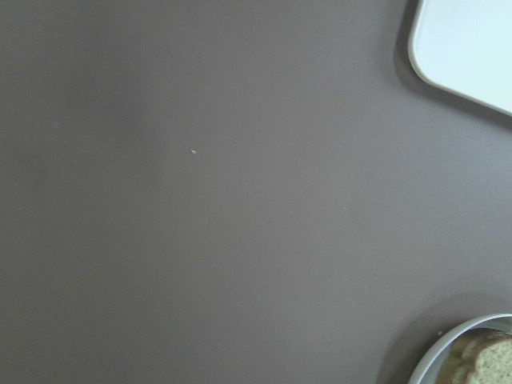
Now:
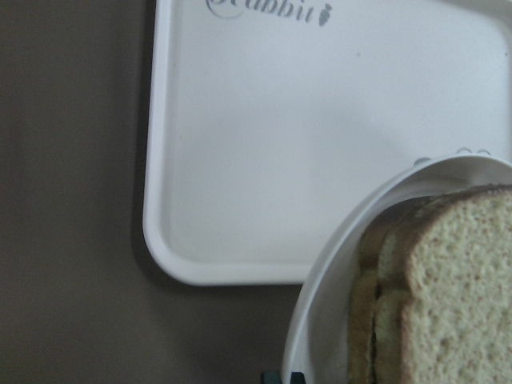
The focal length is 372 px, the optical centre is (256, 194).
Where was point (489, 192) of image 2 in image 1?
out of view
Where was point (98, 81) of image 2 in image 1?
out of view
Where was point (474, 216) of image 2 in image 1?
out of view
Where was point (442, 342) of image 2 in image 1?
out of view
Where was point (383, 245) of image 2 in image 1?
moved
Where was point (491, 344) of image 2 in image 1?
out of view
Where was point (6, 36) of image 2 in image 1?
out of view
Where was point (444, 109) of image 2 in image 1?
out of view
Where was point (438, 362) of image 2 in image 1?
out of view
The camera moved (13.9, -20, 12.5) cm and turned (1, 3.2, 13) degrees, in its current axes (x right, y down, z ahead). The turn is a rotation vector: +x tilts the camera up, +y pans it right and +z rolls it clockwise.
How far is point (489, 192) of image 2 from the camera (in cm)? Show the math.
Match in image 1: out of view, so can't triangulate
Depth by eye ~ 15.0 cm
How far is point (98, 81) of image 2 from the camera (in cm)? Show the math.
Match in image 1: out of view, so can't triangulate
Depth by eye ~ 20.9 cm
